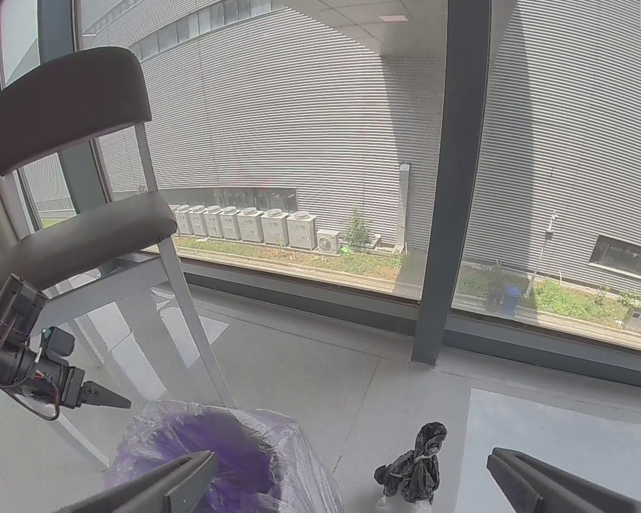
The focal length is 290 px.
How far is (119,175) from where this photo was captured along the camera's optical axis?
1122 mm

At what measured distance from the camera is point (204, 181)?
93.6cm

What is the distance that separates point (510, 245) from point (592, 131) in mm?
304

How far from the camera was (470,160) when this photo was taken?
42.6 cm

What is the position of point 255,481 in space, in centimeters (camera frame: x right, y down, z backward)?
(-8.5, 26.5, -28.7)

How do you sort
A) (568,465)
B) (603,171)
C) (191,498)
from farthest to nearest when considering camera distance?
(603,171)
(568,465)
(191,498)

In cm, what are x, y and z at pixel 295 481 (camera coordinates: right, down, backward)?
(-3.1, 23.4, -25.4)

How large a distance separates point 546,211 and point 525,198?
0.06 metres

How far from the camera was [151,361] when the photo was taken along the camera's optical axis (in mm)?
743

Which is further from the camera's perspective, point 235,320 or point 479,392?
point 235,320

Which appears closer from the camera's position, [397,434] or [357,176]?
[397,434]

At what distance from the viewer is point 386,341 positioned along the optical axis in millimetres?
718

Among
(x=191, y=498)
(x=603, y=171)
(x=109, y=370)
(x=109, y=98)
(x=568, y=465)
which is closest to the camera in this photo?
(x=191, y=498)

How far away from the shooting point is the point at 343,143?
676 mm

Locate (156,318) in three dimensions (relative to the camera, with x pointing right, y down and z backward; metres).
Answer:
(-0.557, 0.191, -0.918)

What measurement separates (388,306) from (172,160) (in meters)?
0.85

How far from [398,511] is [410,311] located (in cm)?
47.6

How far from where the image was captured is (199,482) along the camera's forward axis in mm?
71

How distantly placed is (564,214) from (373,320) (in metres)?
0.53

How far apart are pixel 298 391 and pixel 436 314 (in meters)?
0.35

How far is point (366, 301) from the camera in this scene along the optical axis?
783 mm

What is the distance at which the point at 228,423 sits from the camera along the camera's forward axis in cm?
32.1

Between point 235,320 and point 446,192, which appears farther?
point 235,320
